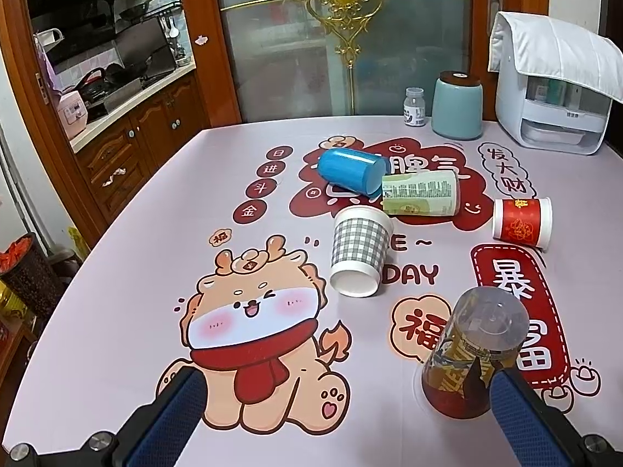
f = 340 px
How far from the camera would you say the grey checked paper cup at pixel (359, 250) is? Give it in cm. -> ~35.6 cm
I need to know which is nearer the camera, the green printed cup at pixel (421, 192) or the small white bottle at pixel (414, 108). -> the green printed cup
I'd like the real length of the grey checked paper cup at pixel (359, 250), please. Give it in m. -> ~0.106 m
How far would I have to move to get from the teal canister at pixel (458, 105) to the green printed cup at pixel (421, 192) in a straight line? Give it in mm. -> ~313 mm
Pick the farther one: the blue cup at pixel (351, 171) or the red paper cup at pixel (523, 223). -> the blue cup
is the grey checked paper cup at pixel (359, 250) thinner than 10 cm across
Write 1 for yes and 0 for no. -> 1
